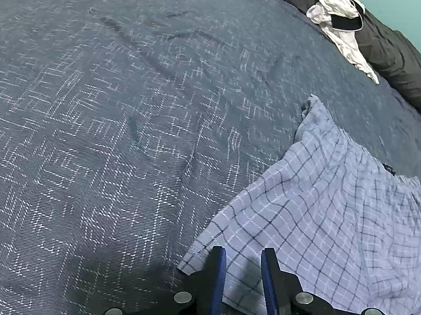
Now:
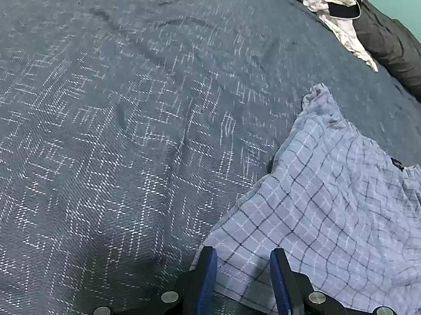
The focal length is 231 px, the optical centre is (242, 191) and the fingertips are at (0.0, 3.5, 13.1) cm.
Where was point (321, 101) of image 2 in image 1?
[314, 110]
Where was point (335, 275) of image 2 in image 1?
[326, 282]
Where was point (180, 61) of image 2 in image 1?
[189, 76]
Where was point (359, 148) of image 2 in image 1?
[353, 159]
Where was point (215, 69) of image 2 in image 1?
[223, 84]
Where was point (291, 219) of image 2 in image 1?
[286, 229]
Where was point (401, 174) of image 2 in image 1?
[393, 180]
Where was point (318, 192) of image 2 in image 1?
[312, 202]
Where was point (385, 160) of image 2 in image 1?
[378, 169]
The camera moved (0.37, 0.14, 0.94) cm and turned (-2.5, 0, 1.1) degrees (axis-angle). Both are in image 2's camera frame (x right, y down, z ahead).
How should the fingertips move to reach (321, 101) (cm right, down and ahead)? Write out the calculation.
Same point in image 1: (314, 110)
Lens distortion: too large to triangulate
Depth by eye ≈ 22.5 cm
Right of the camera ≈ 8.6 cm
Down from the camera ≈ -9.8 cm
From the fingertips = (right, down, depth) - fingertips = (8.6, -9.8, 22.5) - (0.0, 3.5, 13.1) = (8.6, -13.3, 9.4) cm
Between the fingers? no
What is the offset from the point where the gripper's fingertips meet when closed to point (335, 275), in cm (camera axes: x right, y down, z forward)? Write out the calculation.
Same point in image 1: (326, 282)
Lens distortion: too large to triangulate
Depth by eye ≈ 15.2 cm
Right of the camera ≈ 6.9 cm
Down from the camera ≈ 6.1 cm
From the fingertips = (right, down, depth) - fingertips = (6.9, 6.1, 15.2) - (0.0, 3.5, 13.1) = (6.9, 2.6, 2.1) cm
Between the fingers? no
